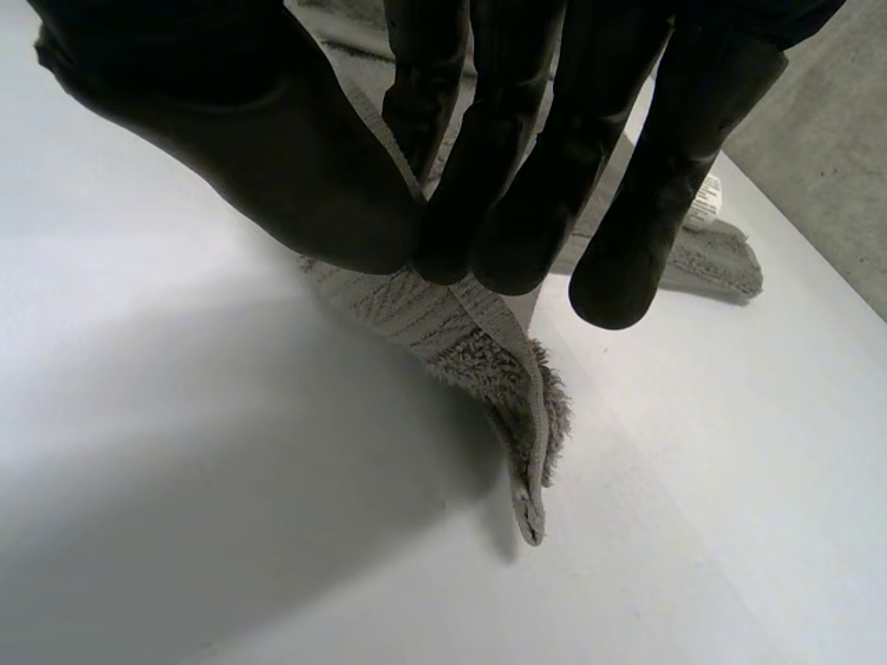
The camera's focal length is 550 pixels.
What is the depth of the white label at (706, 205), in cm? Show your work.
Actual size ≈ 3.2 cm
Opposite edges: (696, 226), (719, 180)
Size in pixels = √((719 - 696)² + (226 - 180)²) = 51 px
Depth = focal length · actual size / size in pixels = 550 · 3.2 / 51 = 34.5 cm
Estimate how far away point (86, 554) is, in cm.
11.0
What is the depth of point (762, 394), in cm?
30.0
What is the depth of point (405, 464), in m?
0.157
